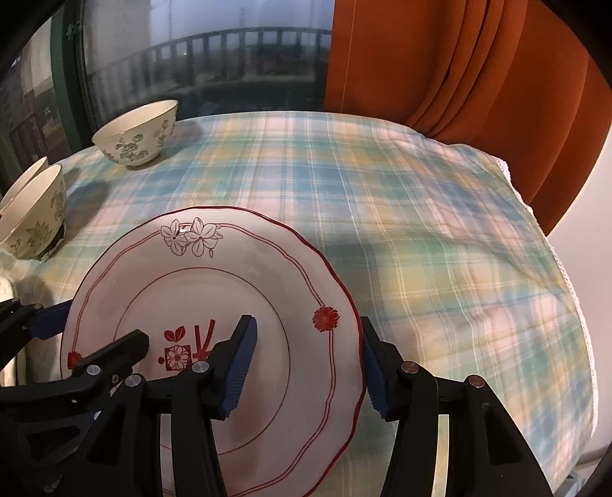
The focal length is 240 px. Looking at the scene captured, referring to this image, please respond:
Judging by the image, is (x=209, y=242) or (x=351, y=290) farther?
(x=351, y=290)

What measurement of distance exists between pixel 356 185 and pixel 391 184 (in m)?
0.047

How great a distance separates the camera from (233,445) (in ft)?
0.287

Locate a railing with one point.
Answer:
(210, 57)

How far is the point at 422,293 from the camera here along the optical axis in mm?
158

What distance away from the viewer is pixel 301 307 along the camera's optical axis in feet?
0.383

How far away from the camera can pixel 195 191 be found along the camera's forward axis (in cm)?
21.2

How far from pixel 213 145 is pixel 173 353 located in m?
0.265

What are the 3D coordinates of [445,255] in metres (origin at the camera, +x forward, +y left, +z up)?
(0.179, -0.123, 0.006)

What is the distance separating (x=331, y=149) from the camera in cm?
28.1

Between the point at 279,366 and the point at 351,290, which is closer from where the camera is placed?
the point at 279,366

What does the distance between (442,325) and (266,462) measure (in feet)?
0.458

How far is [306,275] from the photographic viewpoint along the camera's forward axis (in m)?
0.119

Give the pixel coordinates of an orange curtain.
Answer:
(440, 69)

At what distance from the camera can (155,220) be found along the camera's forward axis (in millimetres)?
126

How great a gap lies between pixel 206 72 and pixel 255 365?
59.7cm

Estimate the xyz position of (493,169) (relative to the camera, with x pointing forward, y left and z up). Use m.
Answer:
(0.316, -0.360, 0.177)

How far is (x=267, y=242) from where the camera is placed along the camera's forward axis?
0.127 metres

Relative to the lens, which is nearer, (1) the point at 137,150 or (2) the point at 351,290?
(2) the point at 351,290
